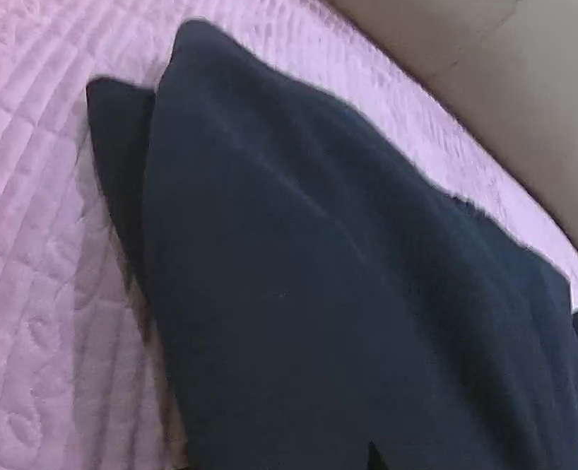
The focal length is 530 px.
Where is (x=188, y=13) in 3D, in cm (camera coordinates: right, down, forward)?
(-7.5, -16.8, 36.8)

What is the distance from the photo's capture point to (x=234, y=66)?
0.769 ft

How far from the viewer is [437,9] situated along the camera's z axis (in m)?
0.511

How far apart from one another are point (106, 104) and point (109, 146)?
0.087 feet

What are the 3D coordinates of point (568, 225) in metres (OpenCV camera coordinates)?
(0.421, -0.028, 0.725)

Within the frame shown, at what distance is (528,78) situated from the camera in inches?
22.27

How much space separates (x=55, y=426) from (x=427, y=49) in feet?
1.746

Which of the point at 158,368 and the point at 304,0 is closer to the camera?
the point at 158,368

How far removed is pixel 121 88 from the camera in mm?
241

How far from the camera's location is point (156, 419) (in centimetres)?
16.6

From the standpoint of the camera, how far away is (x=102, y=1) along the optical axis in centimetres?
30.6

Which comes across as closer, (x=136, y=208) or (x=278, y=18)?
(x=136, y=208)

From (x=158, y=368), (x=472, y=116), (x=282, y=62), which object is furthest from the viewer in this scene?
(x=472, y=116)

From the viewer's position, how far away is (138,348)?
0.180 m

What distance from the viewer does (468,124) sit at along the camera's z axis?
0.617 m

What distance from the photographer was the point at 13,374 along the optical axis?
142 mm

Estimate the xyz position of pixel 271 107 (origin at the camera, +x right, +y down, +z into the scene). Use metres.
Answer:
(-0.008, -0.057, 0.232)

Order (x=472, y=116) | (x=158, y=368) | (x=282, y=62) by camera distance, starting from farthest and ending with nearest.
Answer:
(x=472, y=116)
(x=282, y=62)
(x=158, y=368)

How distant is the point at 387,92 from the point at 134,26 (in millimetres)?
288

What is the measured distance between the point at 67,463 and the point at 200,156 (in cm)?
11.1

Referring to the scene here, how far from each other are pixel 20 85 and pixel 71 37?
0.061 meters

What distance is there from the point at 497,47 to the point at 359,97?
0.203m
